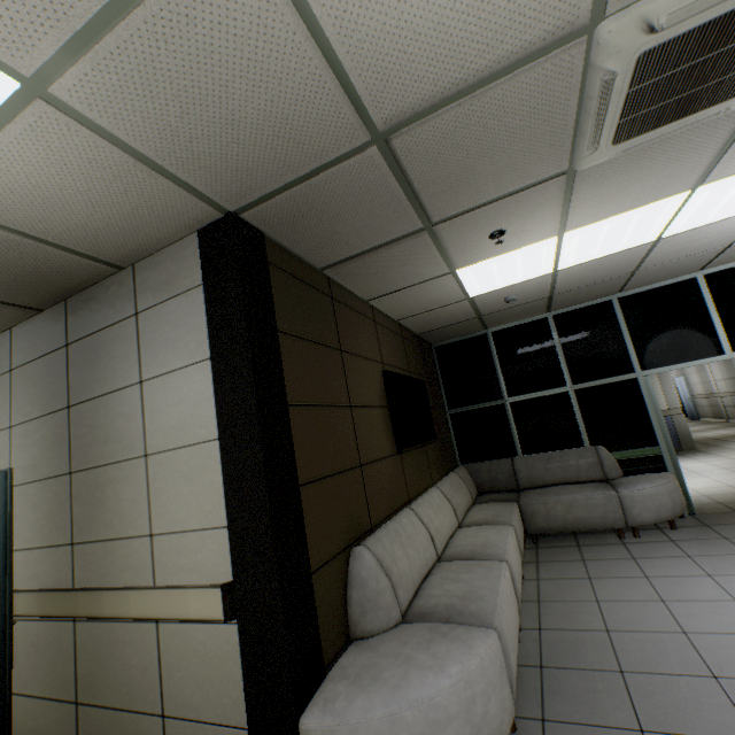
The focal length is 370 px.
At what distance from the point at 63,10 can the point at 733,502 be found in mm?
8041

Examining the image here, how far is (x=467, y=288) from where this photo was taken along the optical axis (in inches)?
169

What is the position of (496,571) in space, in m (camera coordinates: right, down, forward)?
(1.03, 1.62, 2.93)

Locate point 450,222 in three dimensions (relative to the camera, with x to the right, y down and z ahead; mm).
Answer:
(636, -1110, 2809)

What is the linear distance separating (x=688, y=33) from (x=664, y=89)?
11.6 inches

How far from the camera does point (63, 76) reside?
1354 millimetres

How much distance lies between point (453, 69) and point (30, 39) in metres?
1.56

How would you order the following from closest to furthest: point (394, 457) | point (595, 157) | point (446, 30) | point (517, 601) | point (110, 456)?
point (446, 30), point (595, 157), point (110, 456), point (517, 601), point (394, 457)

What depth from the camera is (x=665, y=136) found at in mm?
2217

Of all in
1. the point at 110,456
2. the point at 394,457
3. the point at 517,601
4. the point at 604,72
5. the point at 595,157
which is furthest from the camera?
the point at 394,457

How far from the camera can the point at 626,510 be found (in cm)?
466

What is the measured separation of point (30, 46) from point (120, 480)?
2.25m

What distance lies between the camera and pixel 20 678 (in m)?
2.66

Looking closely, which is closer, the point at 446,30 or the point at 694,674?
the point at 446,30

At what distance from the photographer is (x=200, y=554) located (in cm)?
210

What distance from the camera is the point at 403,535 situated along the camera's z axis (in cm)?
302

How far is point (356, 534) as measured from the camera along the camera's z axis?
2719 mm

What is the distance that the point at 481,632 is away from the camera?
214cm

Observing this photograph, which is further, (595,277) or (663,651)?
(595,277)

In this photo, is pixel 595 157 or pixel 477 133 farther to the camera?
pixel 595 157

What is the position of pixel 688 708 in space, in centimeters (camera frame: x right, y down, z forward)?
(183, 194, 209)

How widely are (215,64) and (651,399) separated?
6.45 metres

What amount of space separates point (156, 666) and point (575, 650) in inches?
113
